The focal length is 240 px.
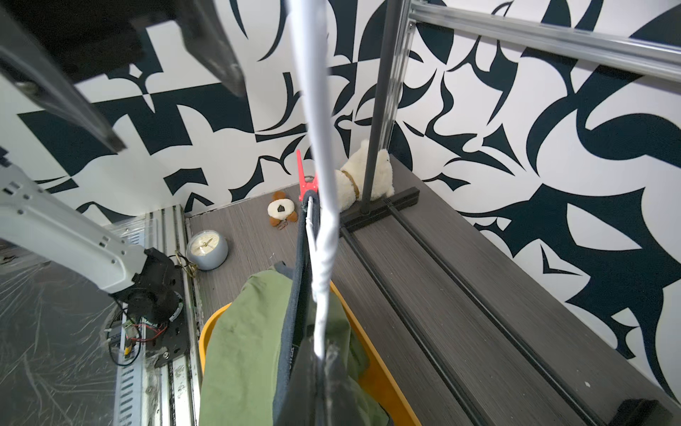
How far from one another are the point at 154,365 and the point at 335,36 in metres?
0.776

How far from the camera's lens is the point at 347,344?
0.342 m

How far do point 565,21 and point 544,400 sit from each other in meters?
0.603

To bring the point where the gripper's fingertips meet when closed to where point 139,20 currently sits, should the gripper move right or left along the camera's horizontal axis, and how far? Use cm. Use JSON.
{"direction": "left", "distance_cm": 13.2}

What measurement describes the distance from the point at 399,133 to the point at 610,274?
1.992 feet

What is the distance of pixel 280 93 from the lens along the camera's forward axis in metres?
0.646

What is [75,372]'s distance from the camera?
42.1 centimetres

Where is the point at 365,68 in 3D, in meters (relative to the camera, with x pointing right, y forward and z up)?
(0.109, 0.700, 0.402)

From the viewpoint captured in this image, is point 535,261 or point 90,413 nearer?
point 90,413

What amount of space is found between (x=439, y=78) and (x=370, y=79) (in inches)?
7.77

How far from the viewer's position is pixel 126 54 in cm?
16.6

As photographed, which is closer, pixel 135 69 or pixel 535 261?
pixel 135 69

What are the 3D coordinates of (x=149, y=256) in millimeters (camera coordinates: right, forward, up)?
(-309, 413, -67)

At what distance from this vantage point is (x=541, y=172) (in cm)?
50.4

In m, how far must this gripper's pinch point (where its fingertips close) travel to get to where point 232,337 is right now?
0.260

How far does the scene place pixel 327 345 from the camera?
83 millimetres

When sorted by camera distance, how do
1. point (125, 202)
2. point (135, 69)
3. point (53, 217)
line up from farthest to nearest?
point (125, 202)
point (135, 69)
point (53, 217)

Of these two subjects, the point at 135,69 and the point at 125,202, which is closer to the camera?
the point at 135,69

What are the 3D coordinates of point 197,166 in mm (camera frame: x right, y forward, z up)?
(-364, 665, 126)

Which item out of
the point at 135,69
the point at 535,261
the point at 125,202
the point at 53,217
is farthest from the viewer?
the point at 125,202

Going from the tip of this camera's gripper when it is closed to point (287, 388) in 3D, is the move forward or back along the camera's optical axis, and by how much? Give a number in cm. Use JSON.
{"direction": "back", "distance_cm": 2.7}

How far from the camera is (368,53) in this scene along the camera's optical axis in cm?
67.6

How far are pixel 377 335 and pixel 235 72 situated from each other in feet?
1.539

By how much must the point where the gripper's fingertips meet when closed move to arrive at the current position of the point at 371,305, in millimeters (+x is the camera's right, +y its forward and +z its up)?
(92, 416, -130)

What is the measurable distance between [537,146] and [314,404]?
2.113 ft

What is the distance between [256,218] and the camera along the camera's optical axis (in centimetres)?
67.6

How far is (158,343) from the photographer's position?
449mm
